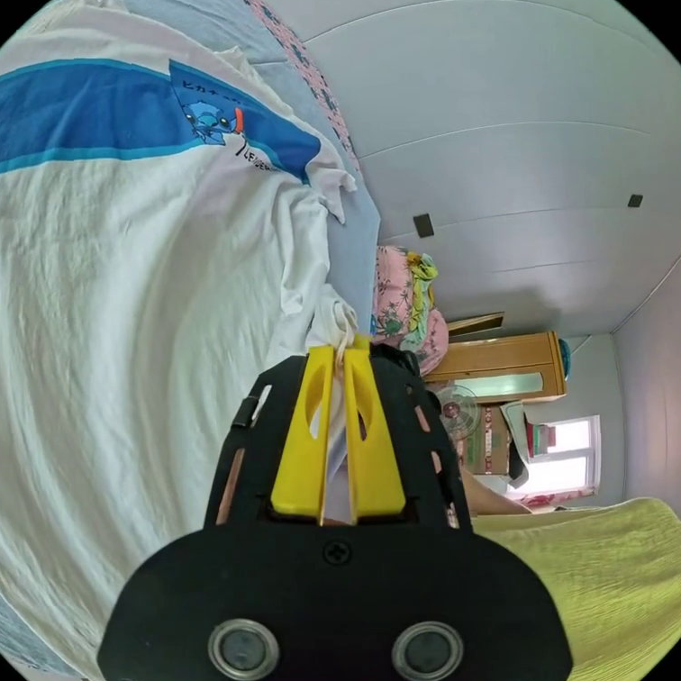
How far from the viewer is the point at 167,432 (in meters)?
0.173

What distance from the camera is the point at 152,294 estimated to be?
17.0 centimetres

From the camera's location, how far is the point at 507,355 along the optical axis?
2.461m

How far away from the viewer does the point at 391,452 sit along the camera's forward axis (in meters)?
0.073

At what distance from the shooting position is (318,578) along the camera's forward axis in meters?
0.038

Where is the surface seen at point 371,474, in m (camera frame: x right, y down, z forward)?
(0.009, 0.039, 0.067)

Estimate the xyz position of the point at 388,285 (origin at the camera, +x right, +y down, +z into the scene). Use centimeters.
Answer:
(26.5, -30.7, 137.7)

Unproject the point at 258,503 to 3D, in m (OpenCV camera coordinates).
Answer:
(-0.022, 0.043, 0.057)

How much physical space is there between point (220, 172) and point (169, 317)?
7.80 inches

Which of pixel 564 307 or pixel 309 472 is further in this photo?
pixel 564 307

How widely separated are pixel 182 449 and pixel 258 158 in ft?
1.222

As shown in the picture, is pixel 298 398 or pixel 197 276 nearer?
pixel 298 398

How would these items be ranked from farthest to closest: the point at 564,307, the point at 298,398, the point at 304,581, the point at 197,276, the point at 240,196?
the point at 564,307 > the point at 240,196 > the point at 197,276 > the point at 298,398 > the point at 304,581

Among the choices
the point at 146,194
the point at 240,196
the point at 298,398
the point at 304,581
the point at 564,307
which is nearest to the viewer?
the point at 304,581

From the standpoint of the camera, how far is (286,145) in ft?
1.105

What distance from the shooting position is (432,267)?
1.399m

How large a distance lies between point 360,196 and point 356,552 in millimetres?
865

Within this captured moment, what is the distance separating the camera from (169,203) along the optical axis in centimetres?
17.5

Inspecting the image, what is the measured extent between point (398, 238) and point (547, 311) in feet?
6.253

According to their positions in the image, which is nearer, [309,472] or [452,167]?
[309,472]

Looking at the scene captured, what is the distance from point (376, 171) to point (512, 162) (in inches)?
28.36

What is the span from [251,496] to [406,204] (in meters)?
1.576

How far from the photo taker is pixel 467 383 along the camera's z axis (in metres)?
2.592
